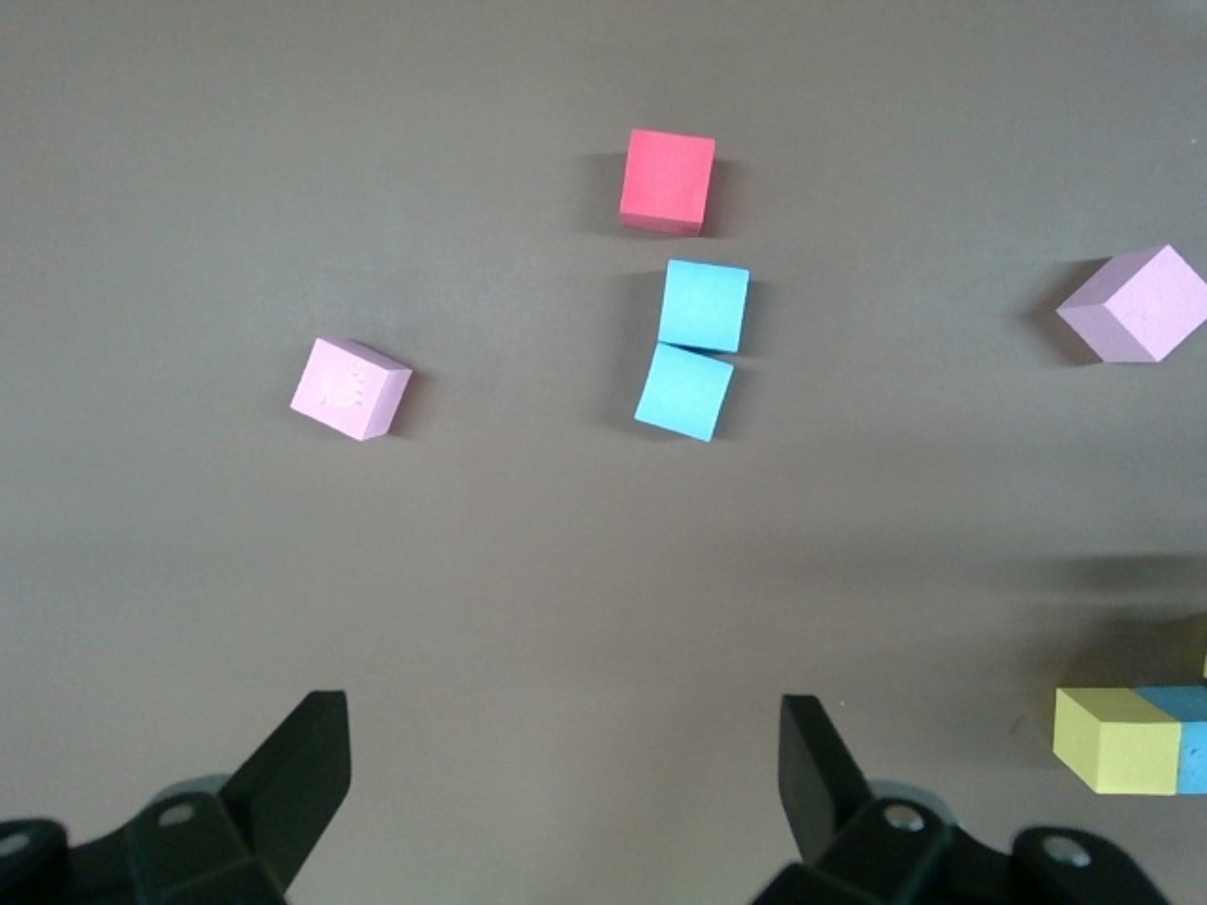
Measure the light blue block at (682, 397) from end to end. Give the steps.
True span ≈ 5.9 cm
Opposite edges: (672, 431), (695, 355)
Span in pixels = √((695 - 672)² + (431 - 355)²) = 79 px
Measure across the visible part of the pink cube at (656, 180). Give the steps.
True span ≈ 6.2 cm
Opposite edges: (624, 176), (708, 188)
Span in pixels = √((708 - 624)² + (188 - 176)²) = 85 px
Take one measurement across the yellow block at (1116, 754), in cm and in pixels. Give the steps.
True span ≈ 8.3 cm
Opposite edges: (1115, 793), (1119, 689)
Span in pixels = √((1119 - 1115)² + (793 - 689)²) = 104 px
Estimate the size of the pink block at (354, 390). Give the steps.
True span ≈ 7.5 cm
Opposite edges: (306, 370), (397, 408)
Span in pixels = √((397 - 306)² + (408 - 370)²) = 99 px
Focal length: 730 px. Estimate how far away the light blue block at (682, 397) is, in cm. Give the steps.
Depth = focal length × true span / span in pixels = 730 × 5.9 / 79 = 54.5 cm
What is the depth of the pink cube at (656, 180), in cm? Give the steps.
Depth = focal length × true span / span in pixels = 730 × 6.2 / 85 = 53.2 cm
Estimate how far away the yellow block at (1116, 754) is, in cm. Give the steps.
Depth = focal length × true span / span in pixels = 730 × 8.3 / 104 = 58.3 cm
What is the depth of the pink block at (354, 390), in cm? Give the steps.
Depth = focal length × true span / span in pixels = 730 × 7.5 / 99 = 55.3 cm
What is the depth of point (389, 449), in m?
0.630
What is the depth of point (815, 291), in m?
0.592
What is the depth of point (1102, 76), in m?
0.558
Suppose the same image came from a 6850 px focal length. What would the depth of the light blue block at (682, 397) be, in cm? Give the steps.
Depth = focal length × true span / span in pixels = 6850 × 5.9 / 79 = 511.6 cm
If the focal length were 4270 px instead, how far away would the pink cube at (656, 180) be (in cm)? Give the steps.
Depth = focal length × true span / span in pixels = 4270 × 6.2 / 85 = 311.5 cm
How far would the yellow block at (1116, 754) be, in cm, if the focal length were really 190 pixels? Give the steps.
Depth = focal length × true span / span in pixels = 190 × 8.3 / 104 = 15.2 cm
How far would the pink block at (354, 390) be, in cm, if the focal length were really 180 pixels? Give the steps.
Depth = focal length × true span / span in pixels = 180 × 7.5 / 99 = 13.6 cm
